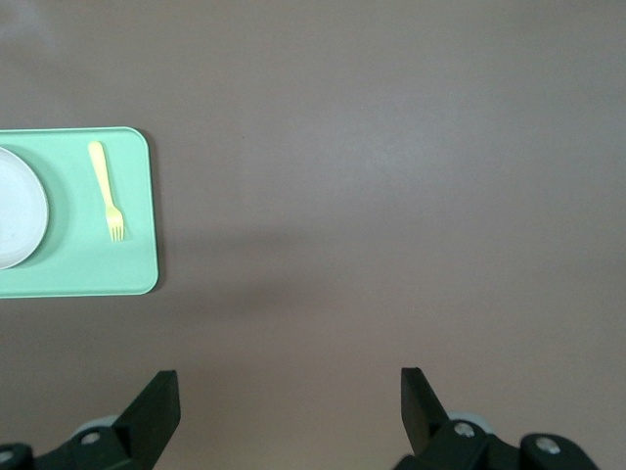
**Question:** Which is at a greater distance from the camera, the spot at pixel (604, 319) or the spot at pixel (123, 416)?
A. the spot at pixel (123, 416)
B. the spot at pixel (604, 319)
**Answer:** B

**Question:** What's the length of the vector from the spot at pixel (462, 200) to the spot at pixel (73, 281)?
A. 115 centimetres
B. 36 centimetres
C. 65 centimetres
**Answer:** C

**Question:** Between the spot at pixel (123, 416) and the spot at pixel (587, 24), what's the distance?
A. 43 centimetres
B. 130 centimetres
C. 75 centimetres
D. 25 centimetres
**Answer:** C

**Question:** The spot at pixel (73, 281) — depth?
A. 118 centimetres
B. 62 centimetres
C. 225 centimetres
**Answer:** B

